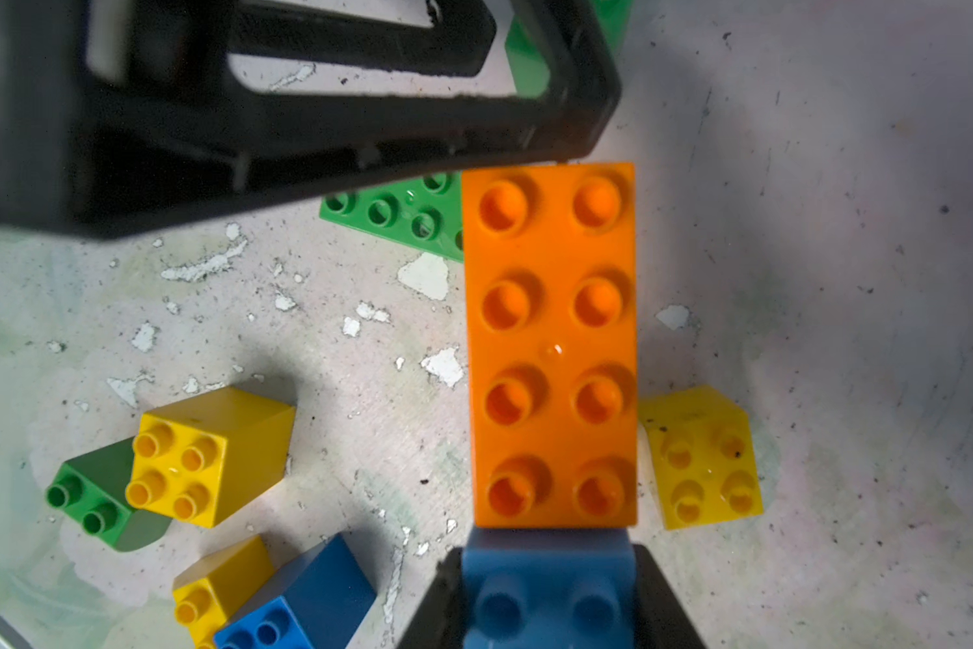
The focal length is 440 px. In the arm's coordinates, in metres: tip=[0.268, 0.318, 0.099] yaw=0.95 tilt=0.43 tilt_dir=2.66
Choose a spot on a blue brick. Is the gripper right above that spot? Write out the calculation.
Blue brick: at (549, 613)
Where the gripper would land: (540, 565)
Gap right in the image ≈ 0.002 m
Gap up in the image ≈ 0.002 m
Image right, in the arm's axes = (cos(yaw), sin(yaw)) = (cos(0.95), sin(0.95)) = (0.582, 0.813)
Image up, in the arm's axes = (-sin(yaw), cos(yaw)) = (-0.813, 0.582)
Move = gap right · image right + gap up · image up = 0.002 · (0.582, 0.813) + 0.002 · (-0.813, 0.582) = (0.000, 0.003) m
Target = tip + move = (0.268, 0.318) + (0.000, 0.003) = (0.268, 0.321) m
Distance to move = √(0.000² + 0.003²) = 0.003 m
Lined up (within 0.02 m)? 0.003 < 0.02, so yes
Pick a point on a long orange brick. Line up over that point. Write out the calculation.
Long orange brick: at (552, 349)
Where the gripper would land: (540, 565)
Gap right in the image ≈ 0.002 m
Gap up in the image ≈ 0.045 m
Image right, in the arm's axes = (cos(yaw), sin(yaw)) = (cos(0.95), sin(0.95)) = (0.582, 0.813)
Image up, in the arm's axes = (-sin(yaw), cos(yaw)) = (-0.813, 0.582)
Move = gap right · image right + gap up · image up = 0.002 · (0.582, 0.813) + 0.045 · (-0.813, 0.582) = (-0.035, 0.028) m
Target = tip + move = (0.268, 0.318) + (-0.035, 0.028) = (0.233, 0.346) m
Distance to move = √((-0.035)² + 0.028²) = 0.045 m
Already lined up (within 0.02 m)? 0.045 ≥ 0.02, so no
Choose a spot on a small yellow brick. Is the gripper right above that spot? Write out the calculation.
Small yellow brick: at (704, 457)
Where the gripper would land: (540, 565)
Gap right in the image ≈ 0.050 m
Gap up in the image ≈ 0.006 m
Image right, in the arm's axes = (cos(yaw), sin(yaw)) = (cos(0.95), sin(0.95)) = (0.582, 0.813)
Image up, in the arm's axes = (-sin(yaw), cos(yaw)) = (-0.813, 0.582)
Move = gap right · image right + gap up · image up = 0.050 · (0.582, 0.813) + 0.006 · (-0.813, 0.582) = (0.024, 0.044) m
Target = tip + move = (0.268, 0.318) + (0.024, 0.044) = (0.292, 0.362) m
Distance to move = √(0.024² + 0.044²) = 0.050 m
Lined up (within 0.02 m)? 0.050 ≥ 0.02, so no
